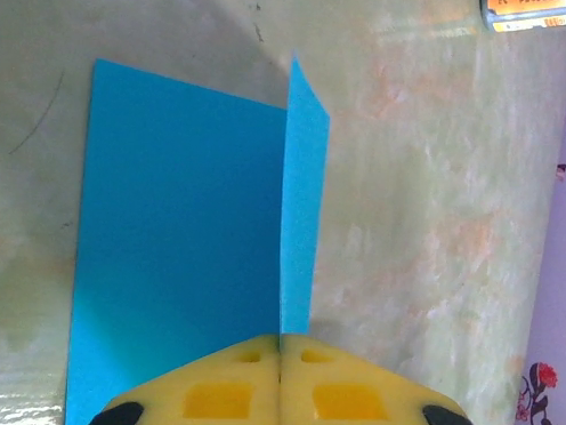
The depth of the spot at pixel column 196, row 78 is 12.6 centimeters.
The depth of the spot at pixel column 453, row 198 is 30.5 centimeters.
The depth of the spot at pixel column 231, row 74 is 13.6 centimeters.
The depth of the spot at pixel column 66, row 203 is 10.2 centimeters.
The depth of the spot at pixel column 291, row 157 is 15.5 centimeters.
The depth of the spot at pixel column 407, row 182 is 24.5 centimeters.
